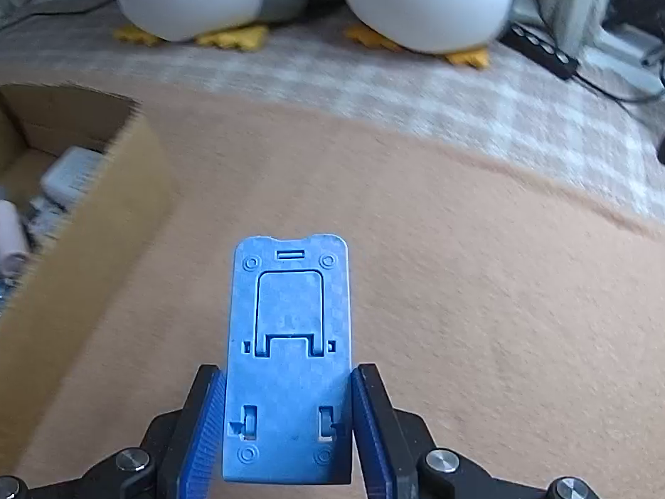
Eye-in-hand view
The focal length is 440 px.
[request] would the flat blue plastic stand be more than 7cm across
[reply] no
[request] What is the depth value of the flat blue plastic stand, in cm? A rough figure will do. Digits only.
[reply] 13
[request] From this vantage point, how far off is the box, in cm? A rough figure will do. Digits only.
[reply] 16
